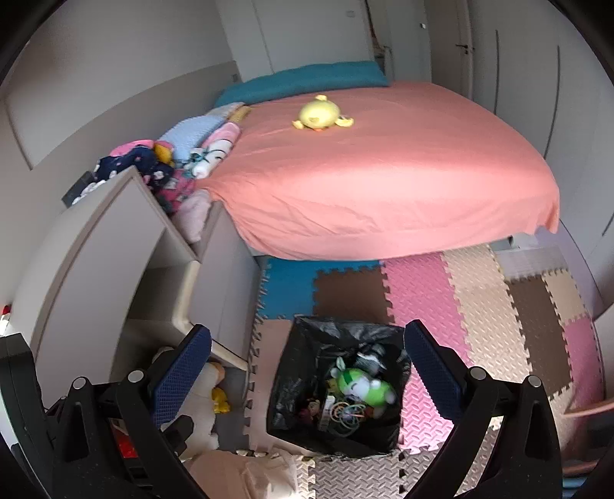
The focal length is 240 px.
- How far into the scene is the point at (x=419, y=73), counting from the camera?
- 236.1 centimeters.
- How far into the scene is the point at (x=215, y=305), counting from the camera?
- 66.5 centimeters.
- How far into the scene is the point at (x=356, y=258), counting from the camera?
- 93.4 centimeters.
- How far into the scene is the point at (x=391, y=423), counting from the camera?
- 49.0 centimeters.
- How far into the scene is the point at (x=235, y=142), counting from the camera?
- 97.7 centimeters.
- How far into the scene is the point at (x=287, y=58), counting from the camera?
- 195.0 centimeters.
